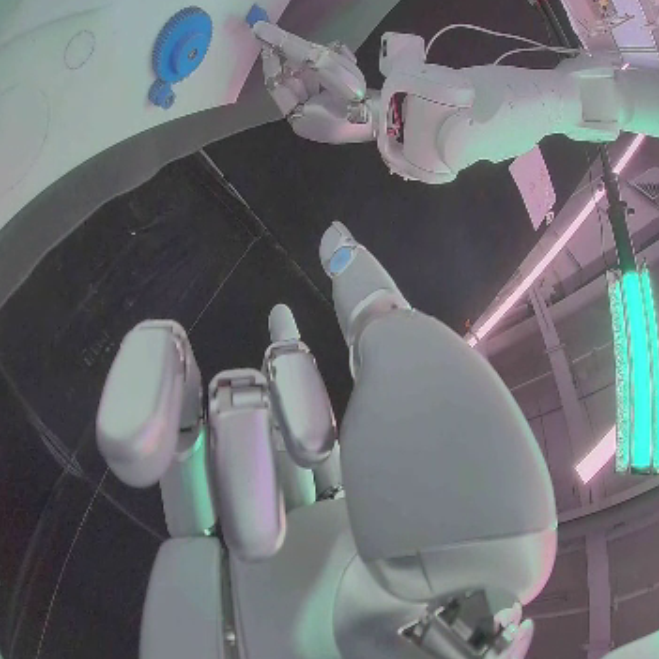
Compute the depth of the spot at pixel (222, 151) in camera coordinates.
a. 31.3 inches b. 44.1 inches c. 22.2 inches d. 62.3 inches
a. 31.3 inches
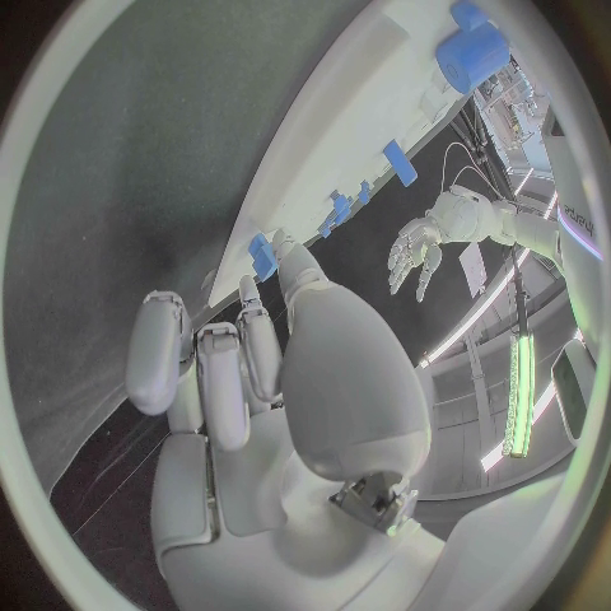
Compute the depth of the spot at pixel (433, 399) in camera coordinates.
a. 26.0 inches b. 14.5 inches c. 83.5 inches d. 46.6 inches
c. 83.5 inches
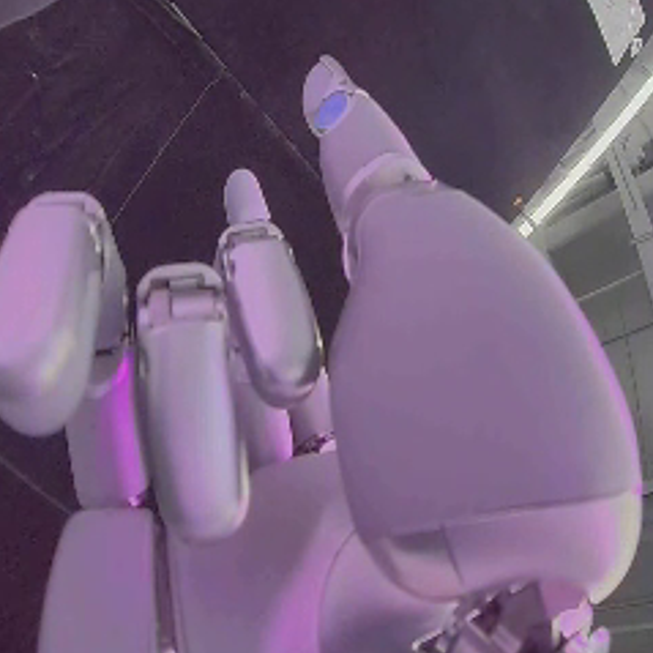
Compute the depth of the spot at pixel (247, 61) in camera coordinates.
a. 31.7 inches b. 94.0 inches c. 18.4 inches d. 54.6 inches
a. 31.7 inches
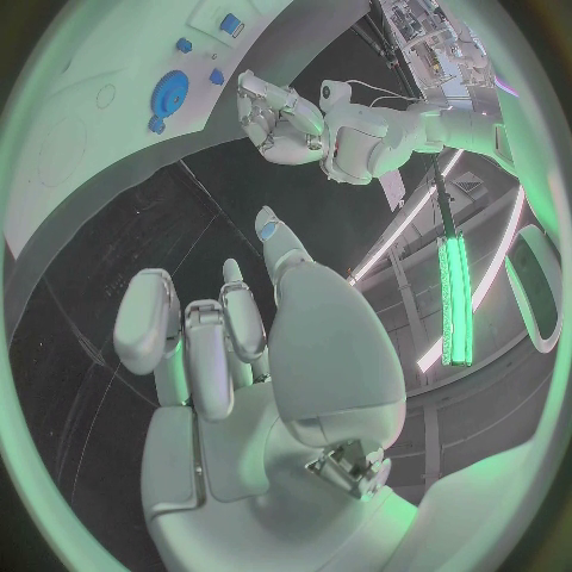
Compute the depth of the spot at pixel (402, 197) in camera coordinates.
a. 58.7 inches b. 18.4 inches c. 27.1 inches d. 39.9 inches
d. 39.9 inches
